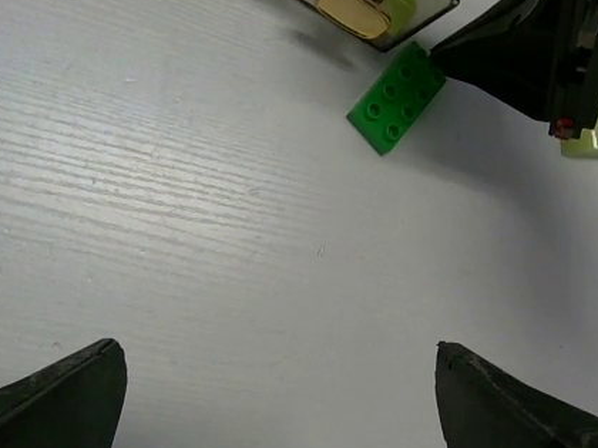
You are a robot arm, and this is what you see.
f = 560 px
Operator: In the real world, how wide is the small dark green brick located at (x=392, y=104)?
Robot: It's about 1.3 inches across.
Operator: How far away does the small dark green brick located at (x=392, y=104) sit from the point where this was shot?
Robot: Looks like 12.8 inches.
